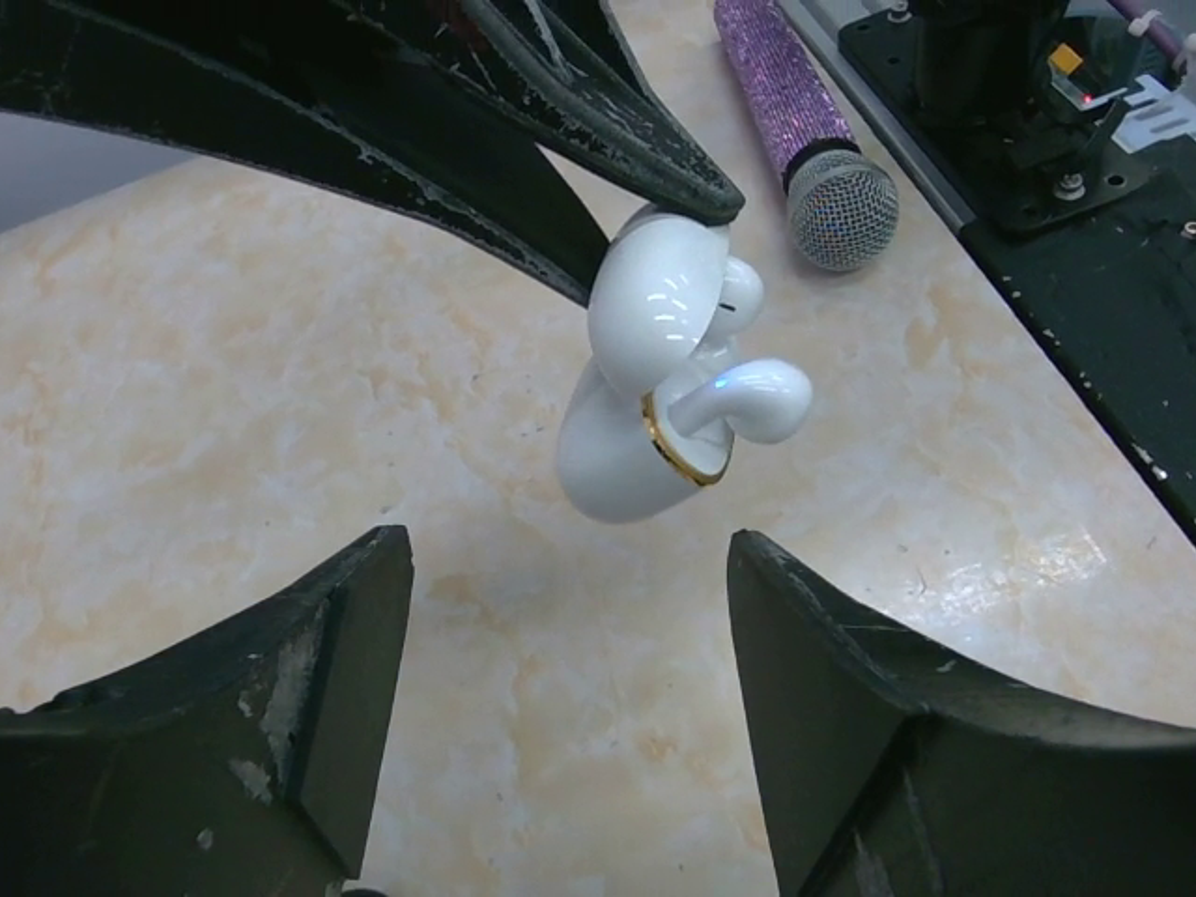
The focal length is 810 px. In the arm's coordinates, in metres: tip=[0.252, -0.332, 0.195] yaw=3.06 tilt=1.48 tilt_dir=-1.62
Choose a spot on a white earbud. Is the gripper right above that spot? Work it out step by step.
White earbud: pixel (761, 393)
Going straight down, the gripper lands at: (713, 774)
Error right in the picture ≈ 0.040 m
Error up in the picture ≈ 0.011 m
Picture right, in the arm's axes = (cos(yaw), sin(yaw)) = (cos(3.06), sin(3.06)) = (-0.997, 0.082)
Picture up, in the arm's axes = (-sin(yaw), cos(yaw)) = (-0.082, -0.997)
Move = error right * picture right + error up * picture up = 0.040 * (-0.997, 0.082) + 0.011 * (-0.082, -0.997) = (-0.041, -0.008) m
Goal = tip + move = (0.252, -0.332) + (-0.041, -0.008) = (0.211, -0.340) m
Distance to move = sqrt((-0.041)^2 + (-0.008)^2) = 0.042 m
Lined up (within 0.02 m)? 0.042 >= 0.02, so no
